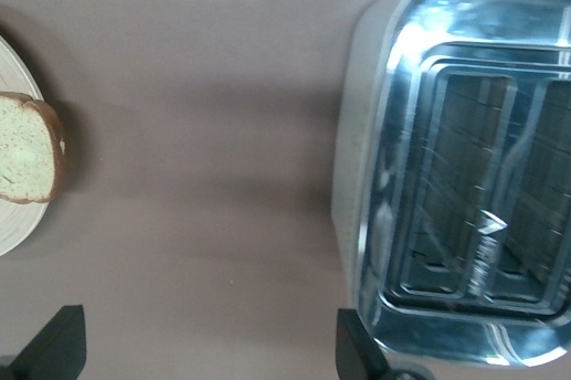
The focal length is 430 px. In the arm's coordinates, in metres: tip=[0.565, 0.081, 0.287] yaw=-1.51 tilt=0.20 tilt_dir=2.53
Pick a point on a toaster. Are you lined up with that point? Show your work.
Toaster: pixel (473, 162)
Where the gripper would land: (264, 145)
Error right in the image ≈ 0.141 m
Error up in the image ≈ 0.029 m, after correcting for the viewing angle (in raw pixels, the point is below the landing spot)
Image right, in the arm's axes = (cos(yaw), sin(yaw)) = (cos(-1.51), sin(-1.51)) = (0.061, -0.998)
Image up, in the arm's axes = (-sin(yaw), cos(yaw)) = (0.998, 0.061)
Move = error right × image right + error up × image up = 0.141 × (0.061, -0.998) + 0.029 × (0.998, 0.061) = (0.038, -0.139) m
Target = tip + move = (0.565, 0.081) + (0.038, -0.139) = (0.603, -0.058) m
Distance to move = √(0.038² + (-0.139)²) = 0.144 m
Lined up (within 0.02 m)? 0.144 ≥ 0.02, so no
